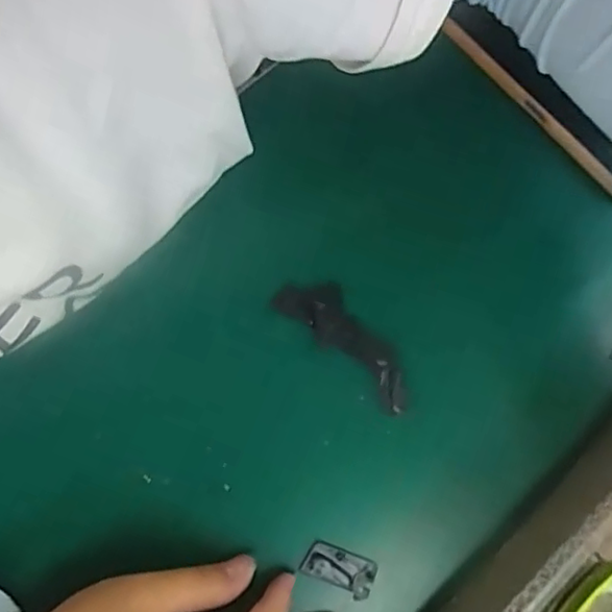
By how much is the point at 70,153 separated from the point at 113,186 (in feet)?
0.077

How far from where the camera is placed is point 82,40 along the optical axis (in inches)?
7.78

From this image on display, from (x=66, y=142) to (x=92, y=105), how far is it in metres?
0.017

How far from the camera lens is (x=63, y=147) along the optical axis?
22.7 centimetres

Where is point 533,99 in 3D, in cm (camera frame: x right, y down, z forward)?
(12.4, -11.3, 35.5)

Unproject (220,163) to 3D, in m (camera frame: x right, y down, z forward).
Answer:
(-0.040, -0.067, 0.304)

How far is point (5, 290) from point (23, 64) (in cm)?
9.8

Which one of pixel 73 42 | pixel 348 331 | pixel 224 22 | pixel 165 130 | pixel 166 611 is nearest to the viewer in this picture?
pixel 73 42

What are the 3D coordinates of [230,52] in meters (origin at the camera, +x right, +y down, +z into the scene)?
(-0.027, -0.092, 0.235)

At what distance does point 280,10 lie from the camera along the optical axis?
8.94 inches

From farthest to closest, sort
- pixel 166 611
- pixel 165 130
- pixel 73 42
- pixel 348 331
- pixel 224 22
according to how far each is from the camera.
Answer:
1. pixel 348 331
2. pixel 166 611
3. pixel 165 130
4. pixel 224 22
5. pixel 73 42

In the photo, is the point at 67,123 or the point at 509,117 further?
the point at 509,117

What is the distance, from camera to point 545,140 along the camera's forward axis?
1.188ft

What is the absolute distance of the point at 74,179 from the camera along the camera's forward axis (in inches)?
9.39

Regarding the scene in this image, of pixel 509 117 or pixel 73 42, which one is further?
pixel 509 117

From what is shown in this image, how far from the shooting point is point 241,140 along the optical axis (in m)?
0.301

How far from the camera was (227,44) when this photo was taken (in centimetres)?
22.9

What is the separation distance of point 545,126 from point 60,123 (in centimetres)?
25.8

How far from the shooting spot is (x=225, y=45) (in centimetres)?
22.9

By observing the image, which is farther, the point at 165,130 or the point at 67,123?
the point at 165,130

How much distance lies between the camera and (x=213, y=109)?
10.06 inches

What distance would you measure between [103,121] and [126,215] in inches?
1.92

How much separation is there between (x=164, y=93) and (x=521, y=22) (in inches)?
7.01
